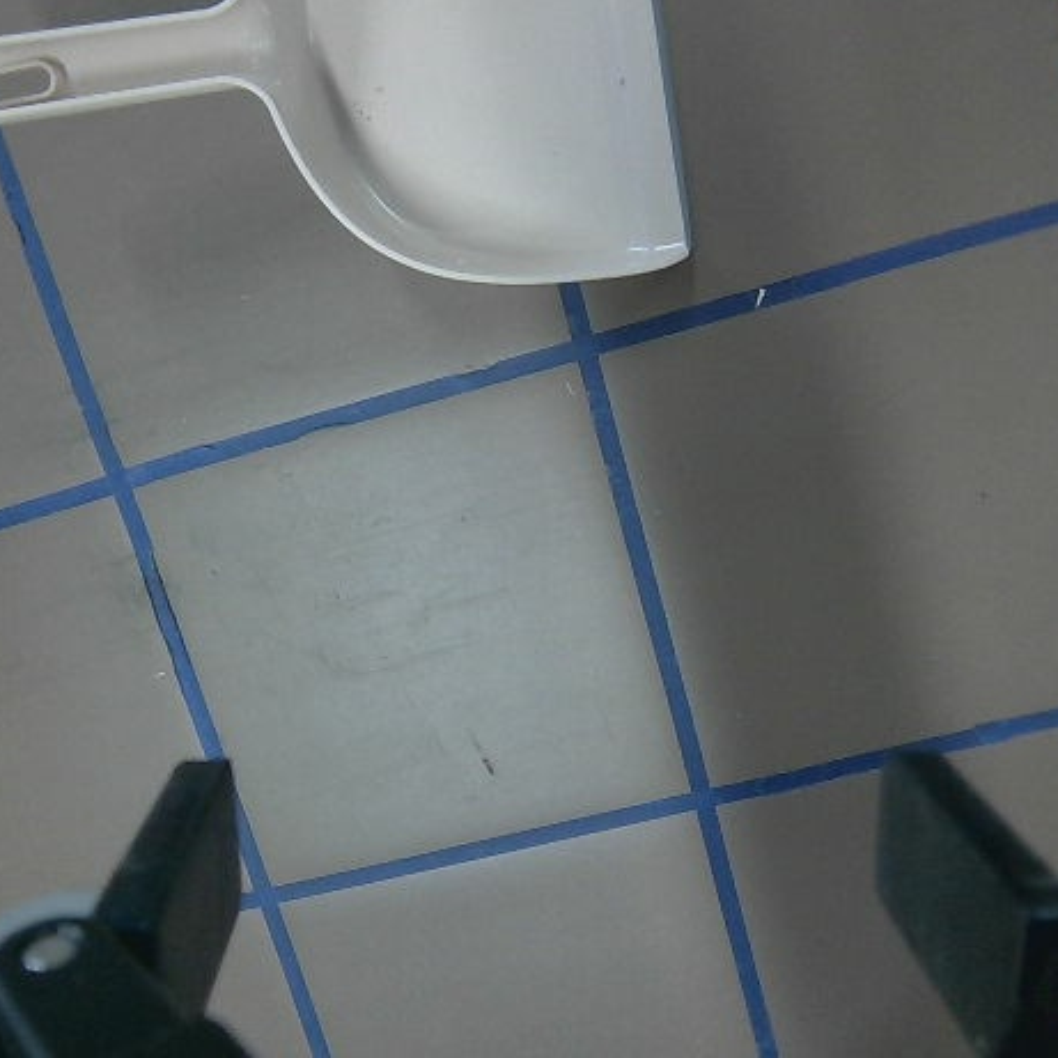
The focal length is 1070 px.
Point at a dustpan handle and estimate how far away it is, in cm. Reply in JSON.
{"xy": [26, 76], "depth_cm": 41.4}
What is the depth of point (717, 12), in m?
0.466
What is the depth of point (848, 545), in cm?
51.2
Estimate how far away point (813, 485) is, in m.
0.507
